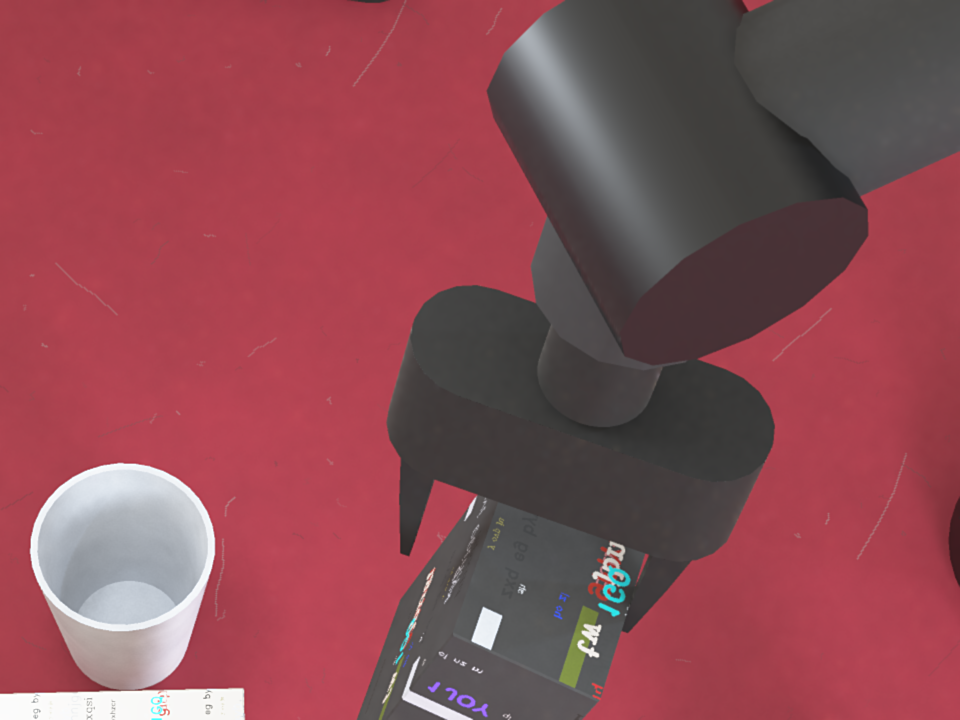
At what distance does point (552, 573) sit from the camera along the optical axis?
4.048 feet

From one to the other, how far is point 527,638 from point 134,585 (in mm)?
371

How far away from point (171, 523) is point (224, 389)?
0.130 meters

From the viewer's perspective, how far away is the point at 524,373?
1.135 meters

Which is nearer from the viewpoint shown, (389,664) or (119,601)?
(389,664)

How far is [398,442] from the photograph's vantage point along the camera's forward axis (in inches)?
46.02

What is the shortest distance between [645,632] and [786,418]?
14.2cm

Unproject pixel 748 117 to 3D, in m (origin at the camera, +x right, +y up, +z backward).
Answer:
(0.085, 0.076, -0.991)

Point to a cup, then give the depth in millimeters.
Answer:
(124,570), 1528 millimeters

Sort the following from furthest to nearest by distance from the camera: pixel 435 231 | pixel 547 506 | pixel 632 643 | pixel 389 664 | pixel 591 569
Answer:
pixel 435 231 > pixel 632 643 > pixel 389 664 > pixel 591 569 > pixel 547 506

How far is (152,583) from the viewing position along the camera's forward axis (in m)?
1.534

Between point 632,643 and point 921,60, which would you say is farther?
point 632,643

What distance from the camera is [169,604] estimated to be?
1532 mm

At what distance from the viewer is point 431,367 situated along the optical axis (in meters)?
1.129

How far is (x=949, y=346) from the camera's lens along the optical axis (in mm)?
1636

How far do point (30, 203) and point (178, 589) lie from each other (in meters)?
0.241

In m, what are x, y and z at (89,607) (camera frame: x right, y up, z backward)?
(-0.190, -0.120, -1.528)

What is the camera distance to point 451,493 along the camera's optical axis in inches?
62.03
